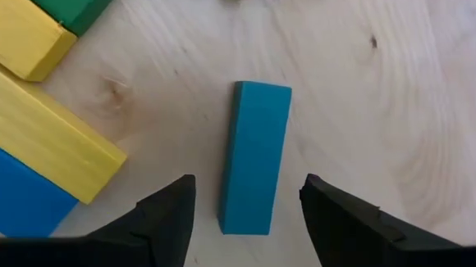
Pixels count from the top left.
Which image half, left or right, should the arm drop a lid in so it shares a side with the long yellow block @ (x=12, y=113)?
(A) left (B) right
A
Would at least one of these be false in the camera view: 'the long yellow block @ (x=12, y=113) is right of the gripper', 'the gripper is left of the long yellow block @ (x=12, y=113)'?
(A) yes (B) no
A
